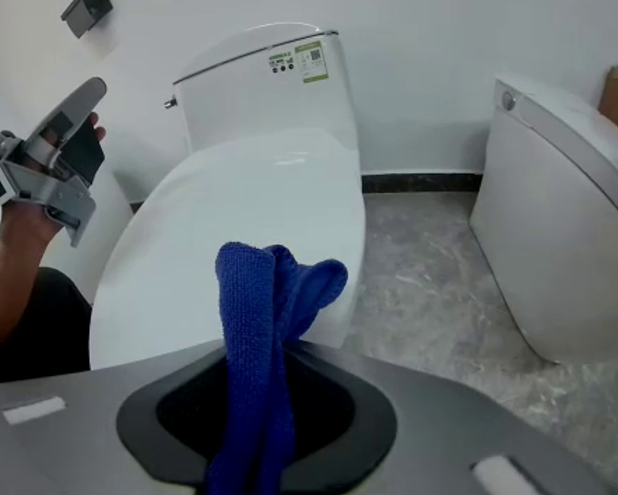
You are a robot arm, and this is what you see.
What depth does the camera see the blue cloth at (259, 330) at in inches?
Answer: 3.2 inches
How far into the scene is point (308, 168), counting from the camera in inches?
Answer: 10.6 inches
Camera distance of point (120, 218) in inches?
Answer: 29.6 inches
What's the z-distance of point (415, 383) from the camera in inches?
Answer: 2.6 inches
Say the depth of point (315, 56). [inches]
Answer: 11.8 inches
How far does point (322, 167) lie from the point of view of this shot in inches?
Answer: 10.4 inches
